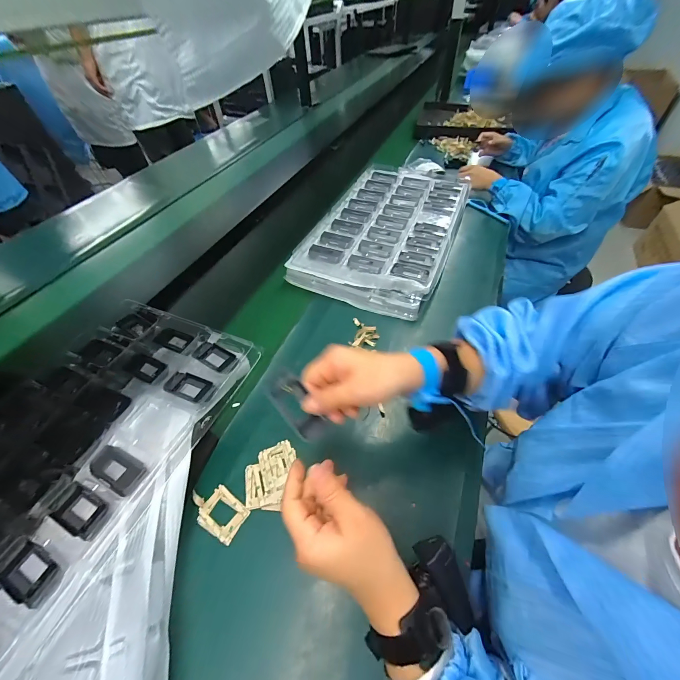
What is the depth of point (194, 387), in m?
0.42
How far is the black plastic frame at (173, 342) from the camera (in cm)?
49.4
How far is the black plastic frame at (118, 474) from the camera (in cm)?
36.3
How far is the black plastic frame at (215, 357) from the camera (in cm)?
46.2
